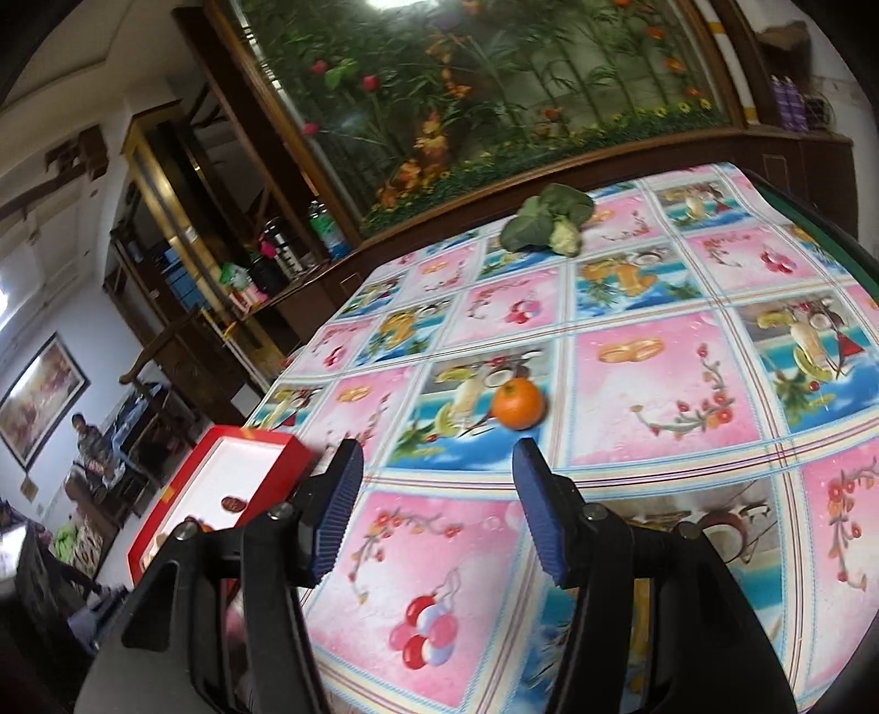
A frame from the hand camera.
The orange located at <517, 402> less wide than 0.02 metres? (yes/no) no
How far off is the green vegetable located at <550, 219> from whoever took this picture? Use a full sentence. Relative to the camera, the green vegetable located at <550, 219> sits at a depth of 0.383 metres.
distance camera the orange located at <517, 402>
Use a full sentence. The orange located at <517, 402> appears at a camera distance of 0.212 metres.
